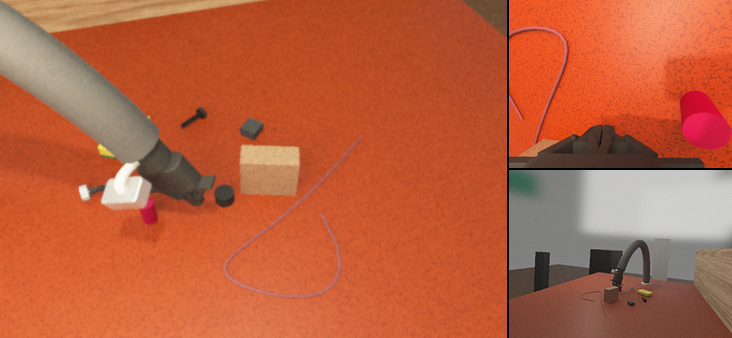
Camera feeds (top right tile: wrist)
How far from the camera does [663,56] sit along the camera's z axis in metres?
0.12

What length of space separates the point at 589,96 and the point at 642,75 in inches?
3.00

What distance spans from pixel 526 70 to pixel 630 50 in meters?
0.18

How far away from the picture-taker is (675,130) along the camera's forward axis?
0.454 ft

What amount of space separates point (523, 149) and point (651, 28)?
1.161ft

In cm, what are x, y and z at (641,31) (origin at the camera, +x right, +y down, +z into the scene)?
(2.1, -5.1, 12.7)

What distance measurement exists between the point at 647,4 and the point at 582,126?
0.17 m

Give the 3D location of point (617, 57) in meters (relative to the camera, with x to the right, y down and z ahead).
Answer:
(-0.004, -0.030, 0.143)

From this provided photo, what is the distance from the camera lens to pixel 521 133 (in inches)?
10.37

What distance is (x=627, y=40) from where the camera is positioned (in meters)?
0.13

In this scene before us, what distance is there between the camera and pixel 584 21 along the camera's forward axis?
0.15 m

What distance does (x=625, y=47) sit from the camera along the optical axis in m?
0.14

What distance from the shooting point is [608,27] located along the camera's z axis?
13.9 centimetres

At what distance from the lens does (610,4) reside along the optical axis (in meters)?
0.13

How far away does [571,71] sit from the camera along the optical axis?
0.17 metres

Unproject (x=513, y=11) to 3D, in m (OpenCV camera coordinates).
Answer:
(-0.163, -0.110, 0.188)

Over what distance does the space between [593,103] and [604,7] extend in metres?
0.11

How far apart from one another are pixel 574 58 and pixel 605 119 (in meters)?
0.09
